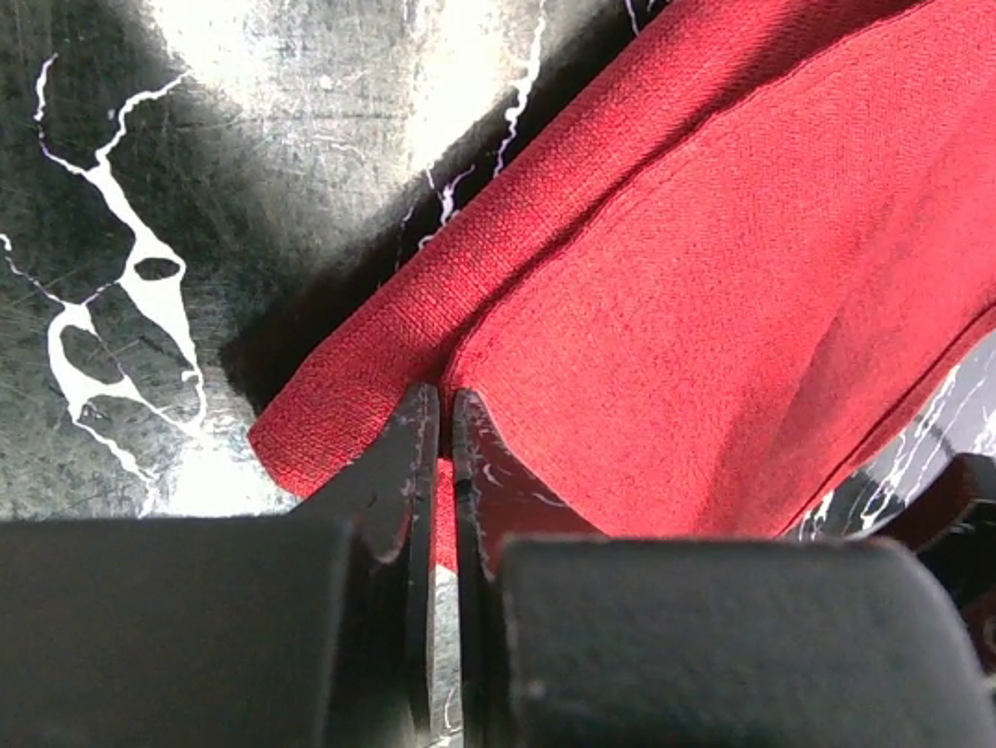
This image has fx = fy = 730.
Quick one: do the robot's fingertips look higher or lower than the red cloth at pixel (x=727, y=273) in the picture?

lower

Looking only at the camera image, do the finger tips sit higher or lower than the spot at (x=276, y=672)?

higher

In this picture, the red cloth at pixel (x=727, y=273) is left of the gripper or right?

right

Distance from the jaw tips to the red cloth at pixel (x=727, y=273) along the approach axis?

about 45 millimeters

